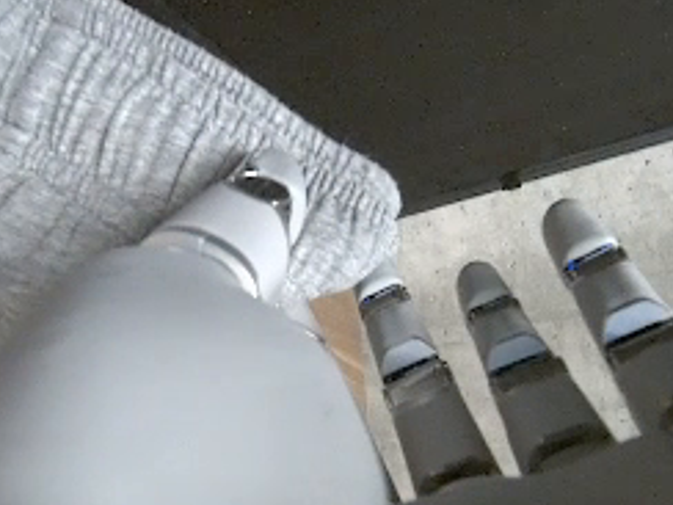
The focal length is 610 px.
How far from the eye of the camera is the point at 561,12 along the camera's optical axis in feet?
1.921

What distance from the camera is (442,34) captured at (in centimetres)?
58.7

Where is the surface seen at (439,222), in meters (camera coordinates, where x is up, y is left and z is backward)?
(0.038, -0.159, -0.998)

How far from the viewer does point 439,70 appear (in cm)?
63.2

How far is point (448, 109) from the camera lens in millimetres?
700

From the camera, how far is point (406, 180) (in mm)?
844

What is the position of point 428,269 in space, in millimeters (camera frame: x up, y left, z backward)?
(-29, -141, -983)

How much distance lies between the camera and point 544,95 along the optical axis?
703 millimetres

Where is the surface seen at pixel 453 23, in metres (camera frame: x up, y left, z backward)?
(0.180, -0.099, -0.575)

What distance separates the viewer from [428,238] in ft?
3.269

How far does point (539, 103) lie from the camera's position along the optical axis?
2.354 ft

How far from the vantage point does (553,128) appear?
2.541 feet
